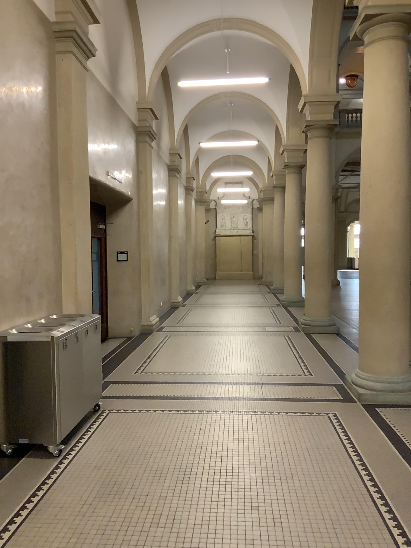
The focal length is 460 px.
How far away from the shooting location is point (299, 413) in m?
4.53

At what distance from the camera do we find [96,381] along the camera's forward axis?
4.51 metres

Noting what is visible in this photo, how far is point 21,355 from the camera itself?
12.2ft

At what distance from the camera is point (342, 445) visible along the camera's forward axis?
12.4 feet

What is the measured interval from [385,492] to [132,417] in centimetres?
240

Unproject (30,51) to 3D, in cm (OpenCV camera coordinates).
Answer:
(-169, -209, 439)

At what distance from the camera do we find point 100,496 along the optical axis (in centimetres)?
307

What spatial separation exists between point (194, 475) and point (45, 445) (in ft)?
4.34

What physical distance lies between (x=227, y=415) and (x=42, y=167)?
322cm

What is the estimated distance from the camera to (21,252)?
4.29m

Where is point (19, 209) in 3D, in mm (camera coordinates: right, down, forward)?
(-1726, -542, 4242)

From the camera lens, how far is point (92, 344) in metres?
4.39

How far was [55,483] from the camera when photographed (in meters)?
3.25

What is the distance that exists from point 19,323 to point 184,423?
1810mm

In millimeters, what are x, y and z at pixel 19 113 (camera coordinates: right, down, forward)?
(-1698, -1416, 4172)

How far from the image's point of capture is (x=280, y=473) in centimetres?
336
